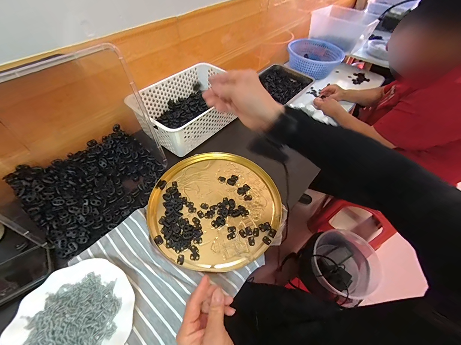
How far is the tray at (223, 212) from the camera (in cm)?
48.3
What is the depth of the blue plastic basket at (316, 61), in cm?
107.9
